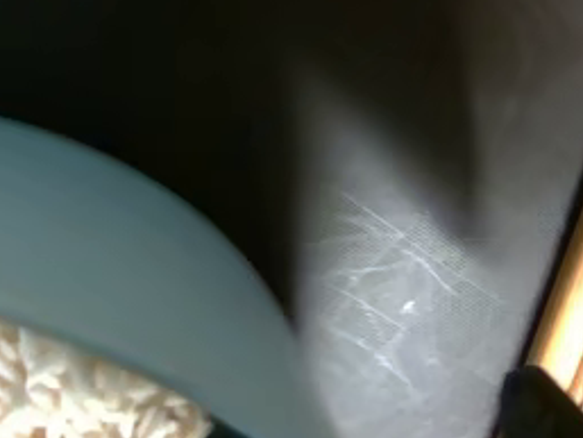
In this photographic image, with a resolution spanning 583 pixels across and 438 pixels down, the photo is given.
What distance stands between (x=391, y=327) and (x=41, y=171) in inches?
2.23

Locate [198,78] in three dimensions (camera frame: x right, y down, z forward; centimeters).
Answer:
(-1.1, -1.7, 9.1)

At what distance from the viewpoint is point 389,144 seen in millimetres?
97

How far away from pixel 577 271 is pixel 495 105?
2.9cm

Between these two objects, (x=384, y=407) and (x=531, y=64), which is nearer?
(x=531, y=64)

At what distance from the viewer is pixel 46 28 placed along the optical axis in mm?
88

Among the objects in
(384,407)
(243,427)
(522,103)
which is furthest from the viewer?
(384,407)

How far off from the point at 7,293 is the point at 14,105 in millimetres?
33

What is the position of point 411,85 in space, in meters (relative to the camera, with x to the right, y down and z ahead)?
(0.016, -0.017, 0.093)

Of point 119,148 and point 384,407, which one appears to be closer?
point 119,148

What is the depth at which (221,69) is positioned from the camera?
9.1cm

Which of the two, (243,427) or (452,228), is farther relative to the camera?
(452,228)

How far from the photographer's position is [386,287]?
0.11m

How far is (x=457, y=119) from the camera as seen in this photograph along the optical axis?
96mm

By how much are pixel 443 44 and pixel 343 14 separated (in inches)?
0.52

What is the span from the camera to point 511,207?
4.06 inches

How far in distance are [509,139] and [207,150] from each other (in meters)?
0.04

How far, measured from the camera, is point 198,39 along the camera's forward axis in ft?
0.29

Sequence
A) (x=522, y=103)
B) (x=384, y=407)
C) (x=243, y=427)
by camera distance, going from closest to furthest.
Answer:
(x=243, y=427) → (x=522, y=103) → (x=384, y=407)

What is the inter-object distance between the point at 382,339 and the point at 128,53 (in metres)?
0.06

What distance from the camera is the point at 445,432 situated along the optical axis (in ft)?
0.41

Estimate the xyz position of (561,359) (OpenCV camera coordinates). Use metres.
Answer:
(0.042, 0.022, 0.112)

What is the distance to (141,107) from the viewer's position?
93 millimetres
